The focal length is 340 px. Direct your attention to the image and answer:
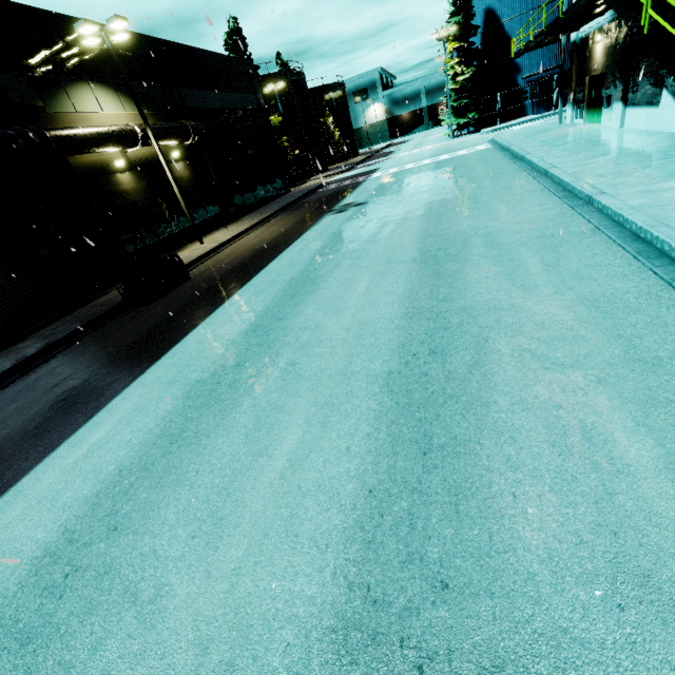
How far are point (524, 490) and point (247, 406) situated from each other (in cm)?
393

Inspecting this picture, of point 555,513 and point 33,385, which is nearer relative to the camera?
point 555,513

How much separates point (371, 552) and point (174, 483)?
279 centimetres

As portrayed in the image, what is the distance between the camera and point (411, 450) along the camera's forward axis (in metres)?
3.86

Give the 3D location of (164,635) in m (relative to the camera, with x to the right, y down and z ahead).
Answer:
(-1.49, 2.57, 2.91)

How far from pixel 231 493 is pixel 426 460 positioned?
2320 millimetres

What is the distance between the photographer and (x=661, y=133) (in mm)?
13000

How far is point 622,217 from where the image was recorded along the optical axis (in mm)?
7355

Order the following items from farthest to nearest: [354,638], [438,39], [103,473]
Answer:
[438,39] → [103,473] → [354,638]

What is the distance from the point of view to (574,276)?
6.18 m

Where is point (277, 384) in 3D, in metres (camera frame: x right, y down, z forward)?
(-1.01, 0.80, 5.73)

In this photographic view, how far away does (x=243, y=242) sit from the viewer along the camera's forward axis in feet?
60.3

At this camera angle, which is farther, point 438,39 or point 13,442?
point 438,39

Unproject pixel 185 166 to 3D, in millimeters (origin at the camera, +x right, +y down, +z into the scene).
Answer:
(-9779, -10997, 21656)

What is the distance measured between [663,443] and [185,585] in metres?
4.74

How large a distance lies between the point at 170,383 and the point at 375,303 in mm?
4570

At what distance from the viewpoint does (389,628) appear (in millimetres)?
2545

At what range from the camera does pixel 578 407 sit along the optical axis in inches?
148

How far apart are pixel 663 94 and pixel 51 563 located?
21.8 metres

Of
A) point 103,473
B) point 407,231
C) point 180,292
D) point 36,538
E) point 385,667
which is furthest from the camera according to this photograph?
point 180,292

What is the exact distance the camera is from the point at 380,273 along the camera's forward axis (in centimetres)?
889

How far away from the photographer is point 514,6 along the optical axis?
111ft
